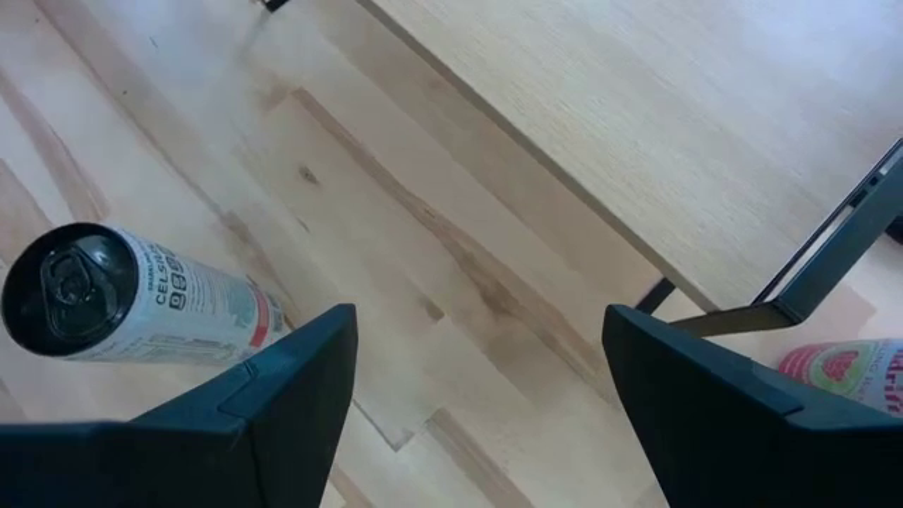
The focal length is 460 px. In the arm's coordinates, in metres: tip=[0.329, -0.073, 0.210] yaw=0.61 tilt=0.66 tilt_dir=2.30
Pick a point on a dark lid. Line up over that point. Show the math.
Dark lid: pixel (71, 288)
Where the gripper would land: (495, 370)
Error right in the image ≈ -0.168 m
Error up in the image ≈ 0.025 m
Image right, in the arm's axes = (cos(yaw), sin(yaw)) = (cos(0.61), sin(0.61)) = (0.820, 0.573)
Image up, in the arm's axes = (-sin(yaw), cos(yaw)) = (-0.573, 0.820)
Move = error right × image right + error up × image up = -0.168 × (0.820, 0.573) + 0.025 × (-0.573, 0.820) = (-0.152, -0.076) m
Target = tip + move = (0.329, -0.073) + (-0.152, -0.076) = (0.177, -0.149) m
Length of the move = √((-0.152)² + (-0.076)²) = 0.170 m
Lined up to begin with (within 0.02 m)? 0.170 ≥ 0.02, so no
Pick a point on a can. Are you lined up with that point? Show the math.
Can: pixel (107, 301)
Where the gripper would land: (495, 370)
Error right in the image ≈ -0.152 m
Error up in the image ≈ 0.020 m
Image right, in the arm's axes = (cos(yaw), sin(yaw)) = (cos(0.61), sin(0.61)) = (0.820, 0.573)
Image up, in the arm's axes = (-sin(yaw), cos(yaw)) = (-0.573, 0.820)
Move = error right × image right + error up × image up = -0.152 × (0.820, 0.573) + 0.020 × (-0.573, 0.820) = (-0.136, -0.071) m
Target = tip + move = (0.329, -0.073) + (-0.136, -0.071) = (0.193, -0.144) m
Length of the move = √((-0.136)² + (-0.071)²) = 0.153 m
Lined up (within 0.02 m)? 0.153 ≥ 0.02, so no
